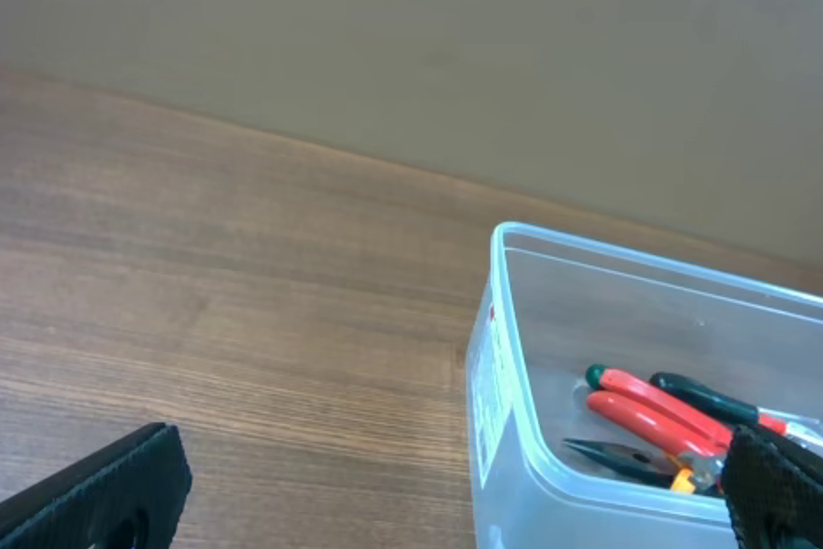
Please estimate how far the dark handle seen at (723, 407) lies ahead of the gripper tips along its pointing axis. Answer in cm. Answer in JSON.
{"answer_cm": 22}
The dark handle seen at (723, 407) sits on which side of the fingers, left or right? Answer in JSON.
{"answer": "right"}
